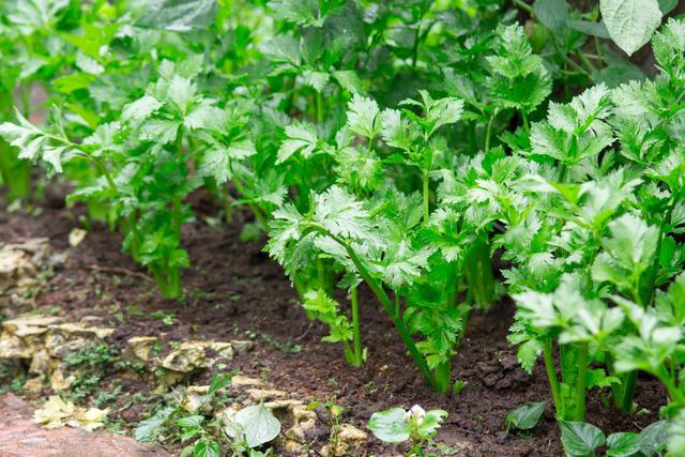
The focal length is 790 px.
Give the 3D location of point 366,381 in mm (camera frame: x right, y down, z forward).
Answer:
(62, 393, 2041)

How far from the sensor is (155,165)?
7.85 ft

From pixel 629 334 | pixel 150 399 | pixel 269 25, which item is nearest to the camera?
pixel 629 334

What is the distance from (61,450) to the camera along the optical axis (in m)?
1.86

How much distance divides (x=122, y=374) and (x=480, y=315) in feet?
3.44

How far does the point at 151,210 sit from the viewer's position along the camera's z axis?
8.13ft

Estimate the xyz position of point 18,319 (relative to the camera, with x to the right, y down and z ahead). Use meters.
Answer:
(-1.01, 0.29, 2.49)

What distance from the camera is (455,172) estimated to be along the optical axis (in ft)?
6.76

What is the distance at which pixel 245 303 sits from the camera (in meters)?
2.52

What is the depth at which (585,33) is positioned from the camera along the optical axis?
7.20 ft

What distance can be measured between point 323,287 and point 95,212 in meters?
1.21

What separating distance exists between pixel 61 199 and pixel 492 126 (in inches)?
73.8

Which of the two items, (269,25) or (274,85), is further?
(269,25)

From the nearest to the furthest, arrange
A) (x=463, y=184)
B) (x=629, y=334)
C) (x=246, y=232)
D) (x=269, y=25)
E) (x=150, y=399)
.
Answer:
(x=629, y=334), (x=463, y=184), (x=150, y=399), (x=246, y=232), (x=269, y=25)

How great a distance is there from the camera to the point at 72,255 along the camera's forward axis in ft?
9.36

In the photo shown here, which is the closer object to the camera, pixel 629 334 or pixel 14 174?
pixel 629 334

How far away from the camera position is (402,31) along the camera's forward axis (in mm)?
2434

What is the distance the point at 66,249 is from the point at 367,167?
150cm

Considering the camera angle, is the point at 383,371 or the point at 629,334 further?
the point at 383,371

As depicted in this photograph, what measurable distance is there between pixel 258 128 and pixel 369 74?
0.45 metres

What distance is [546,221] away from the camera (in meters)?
1.67

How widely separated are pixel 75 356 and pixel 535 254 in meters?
1.38

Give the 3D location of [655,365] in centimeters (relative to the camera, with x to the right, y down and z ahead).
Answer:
(50, 22, 127)
